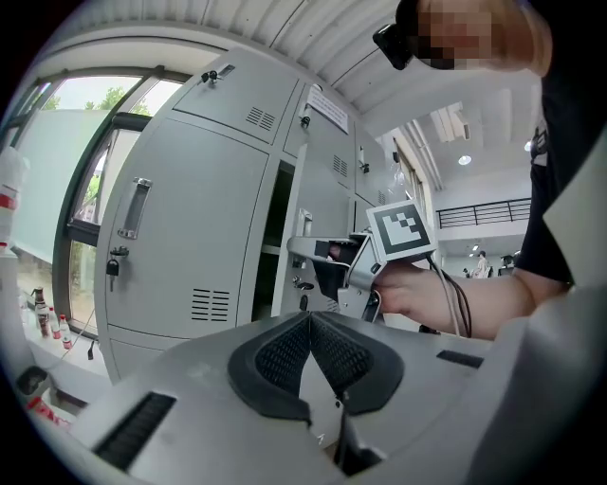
Prompt: camera to the point at (x=191, y=240) distance pls
In mm, please. No need to be exact. Number only.
Response: 212

Prompt: Please determine how far apart the point at (x=210, y=180) and the point at (x=191, y=240) are. In mm, please. No need to be exact. Number only.
Response: 118

Prompt: I need to know which is nearer the camera, the point at (x=248, y=307) or the point at (x=206, y=269).
Response: point at (x=206, y=269)

Prompt: Range to the point at (x=210, y=180)? In mm, please. No need to be exact. Number only.
Response: 232

Prompt: I'm checking: the point at (x=361, y=281) further than 60 millimeters from the camera? Write 1 for yes and 0 for no.
Response: 1

Prompt: How far is the point at (x=361, y=281) away from the point at (x=218, y=179)? In mm, please. No need to be exact. Number only.
Response: 299

Prompt: Is the point at (x=389, y=188) at less than 1500 millimeters from the camera? Write 1 for yes and 0 for no.
Response: 1

Prompt: I want to know how far the point at (x=218, y=179) is from the camera. In mm, please. No need to be exact. Number only.
Response: 241

